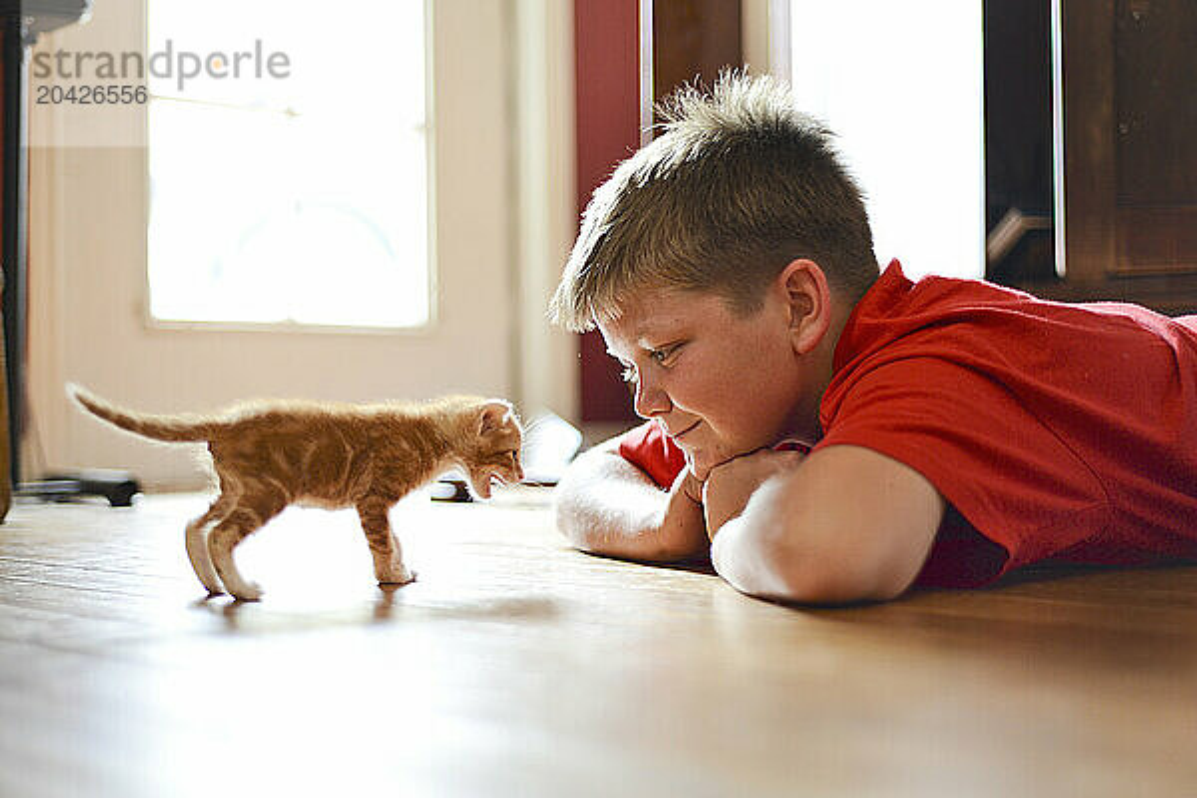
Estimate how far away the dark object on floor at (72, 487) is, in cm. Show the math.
Edges: (19, 484), (141, 493)
Physical size ≈ 23.6 cm
Size in the image = √((141 - 19)² + (493 - 484)²) = 122 px
Focal length ≈ 1210 px
Depth = focal length · physical size / size in the image = 1210 · 23.6 / 122 = 234.1 cm
